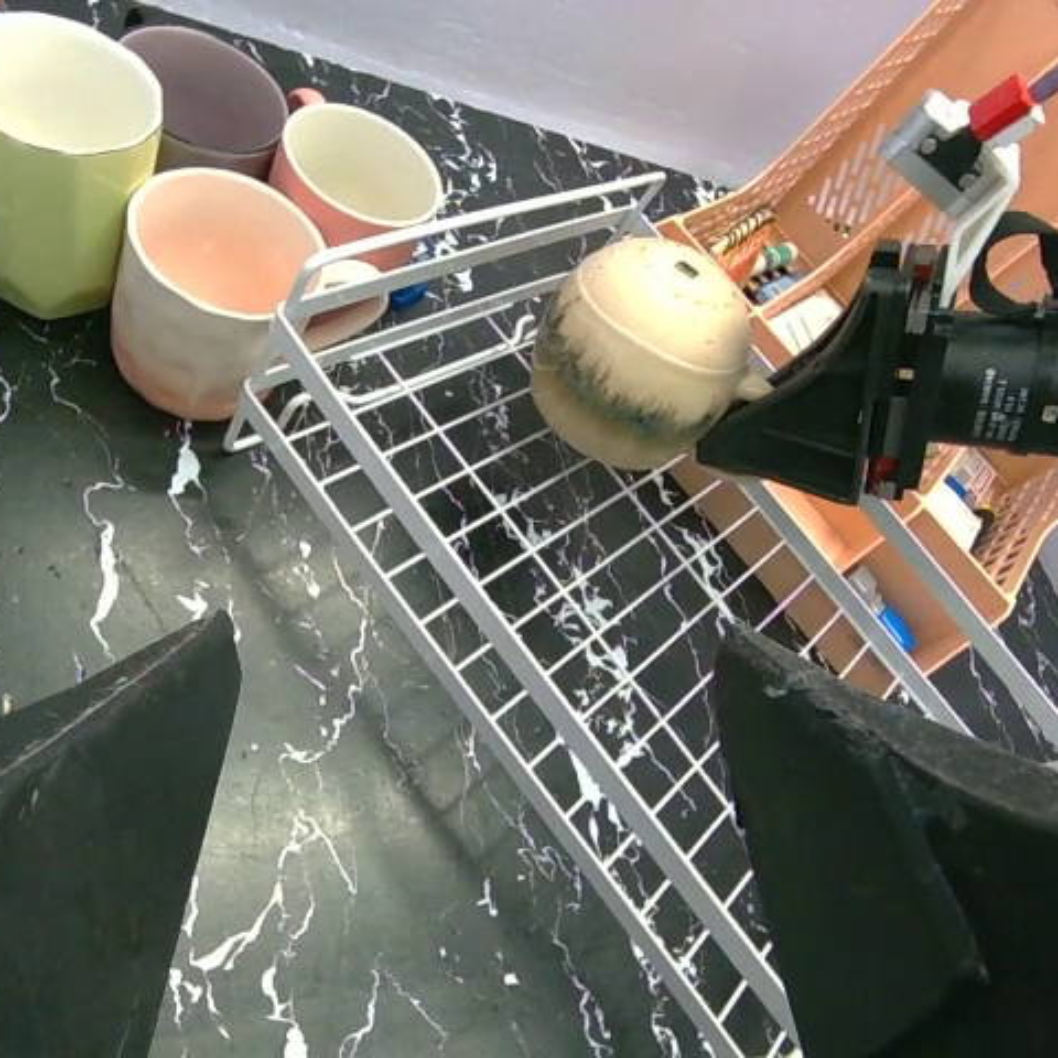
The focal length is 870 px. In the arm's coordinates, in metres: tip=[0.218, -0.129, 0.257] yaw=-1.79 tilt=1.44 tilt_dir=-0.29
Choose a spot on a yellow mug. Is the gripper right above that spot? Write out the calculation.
Yellow mug: pixel (45, 131)
Where the gripper would land: (189, 877)
Offset right in the picture ~ -0.127 m
Offset up in the picture ~ 0.268 m
Picture right, in the arm's axes = (cos(yaw), sin(yaw)) = (cos(-1.79), sin(-1.79)) = (-0.217, -0.976)
Picture up, in the arm's axes = (-sin(yaw), cos(yaw)) = (0.976, -0.217)
Move = offset right * picture right + offset up * picture up = -0.127 * (-0.217, -0.976) + 0.268 * (0.976, -0.217) = (0.289, 0.066) m
Goal = tip + move = (0.218, -0.129) + (0.289, 0.066) = (0.507, -0.063) m
Length of the move = sqrt(0.289**2 + 0.066**2) = 0.296 m
Lined up (within 0.02 m)? 0.296 >= 0.02, so no
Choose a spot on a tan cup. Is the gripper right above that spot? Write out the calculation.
Tan cup: pixel (358, 175)
Where the gripper would land: (189, 877)
Offset right in the picture ~ 0.008 m
Offset up in the picture ~ 0.332 m
Picture right, in the arm's axes = (cos(yaw), sin(yaw)) = (cos(-1.79), sin(-1.79)) = (-0.217, -0.976)
Picture up, in the arm's axes = (-sin(yaw), cos(yaw)) = (0.976, -0.217)
Move = offset right * picture right + offset up * picture up = 0.008 * (-0.217, -0.976) + 0.332 * (0.976, -0.217) = (0.322, -0.080) m
Goal = tip + move = (0.218, -0.129) + (0.322, -0.080) = (0.540, -0.209) m
Length of the move = sqrt(0.322**2 + (-0.080)**2) = 0.332 m
Lined up (within 0.02 m)? 0.332 >= 0.02, so no
